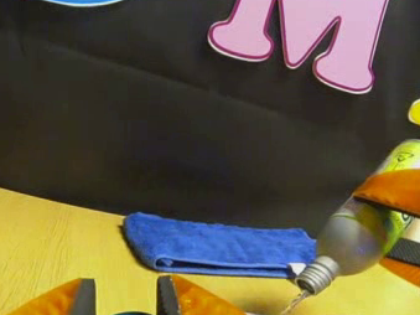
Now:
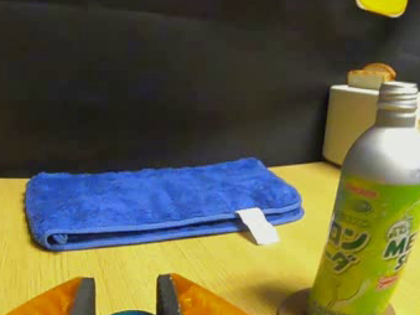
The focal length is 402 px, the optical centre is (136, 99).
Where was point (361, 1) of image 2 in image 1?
[412, 116]
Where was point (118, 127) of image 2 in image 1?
[204, 187]
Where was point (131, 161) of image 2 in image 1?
[205, 216]
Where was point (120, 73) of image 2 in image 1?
[218, 146]
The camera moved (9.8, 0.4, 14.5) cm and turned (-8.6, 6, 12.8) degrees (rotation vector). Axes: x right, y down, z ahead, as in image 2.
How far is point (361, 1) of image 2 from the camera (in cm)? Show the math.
Same point in image 1: (412, 116)
Lens distortion: too large to triangulate
Estimated depth ≈ 64.4 cm
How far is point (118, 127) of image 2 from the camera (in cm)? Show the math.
Same point in image 1: (204, 187)
Lens distortion: too large to triangulate
Estimated depth ≈ 58.6 cm
